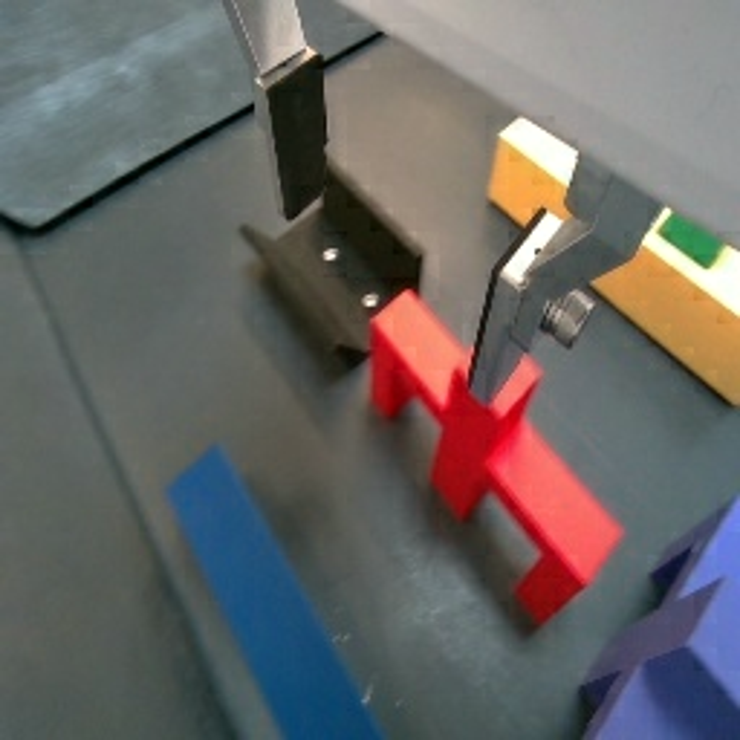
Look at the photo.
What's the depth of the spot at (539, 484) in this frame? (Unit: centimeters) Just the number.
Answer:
23.1
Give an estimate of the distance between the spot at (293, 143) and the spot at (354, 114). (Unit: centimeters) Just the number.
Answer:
36.0
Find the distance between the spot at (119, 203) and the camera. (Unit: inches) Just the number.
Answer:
16.7
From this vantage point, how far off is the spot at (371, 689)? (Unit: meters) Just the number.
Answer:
0.251
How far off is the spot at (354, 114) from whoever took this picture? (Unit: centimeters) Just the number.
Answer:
48.4
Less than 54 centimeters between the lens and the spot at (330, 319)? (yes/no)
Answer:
yes
